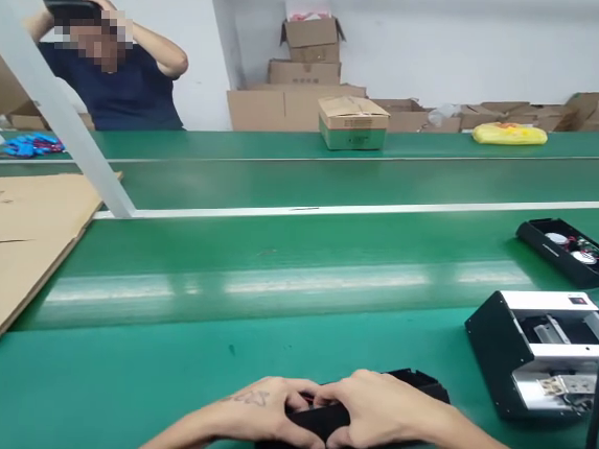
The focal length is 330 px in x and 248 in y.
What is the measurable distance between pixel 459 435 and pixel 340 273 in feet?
1.417

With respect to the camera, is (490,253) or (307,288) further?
(490,253)

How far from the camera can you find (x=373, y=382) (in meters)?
0.314

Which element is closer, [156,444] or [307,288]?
[156,444]

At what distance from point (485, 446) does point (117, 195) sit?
887 millimetres

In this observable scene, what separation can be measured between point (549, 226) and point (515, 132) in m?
0.822

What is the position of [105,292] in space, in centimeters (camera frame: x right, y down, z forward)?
(-36.7, 17.5, 65.4)

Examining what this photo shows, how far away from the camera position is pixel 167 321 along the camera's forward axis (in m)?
0.576

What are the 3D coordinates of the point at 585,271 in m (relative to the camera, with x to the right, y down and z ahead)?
(0.589, 0.126, 0.607)

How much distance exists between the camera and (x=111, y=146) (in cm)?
166.2

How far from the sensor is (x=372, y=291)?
0.614 metres

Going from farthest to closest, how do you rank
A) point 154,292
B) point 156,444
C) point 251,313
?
point 154,292, point 251,313, point 156,444

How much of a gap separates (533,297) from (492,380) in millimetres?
167

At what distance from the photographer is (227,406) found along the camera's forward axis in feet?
1.023

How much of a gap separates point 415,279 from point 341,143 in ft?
2.748

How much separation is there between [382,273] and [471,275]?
0.621 ft

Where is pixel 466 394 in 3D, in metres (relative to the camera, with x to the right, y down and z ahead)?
(0.240, 0.324, 0.420)

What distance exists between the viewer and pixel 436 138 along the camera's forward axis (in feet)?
4.762

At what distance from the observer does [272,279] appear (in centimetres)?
66.0

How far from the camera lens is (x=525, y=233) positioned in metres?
0.713

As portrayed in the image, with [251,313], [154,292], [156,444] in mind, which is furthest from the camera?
[154,292]

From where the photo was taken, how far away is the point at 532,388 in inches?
13.96
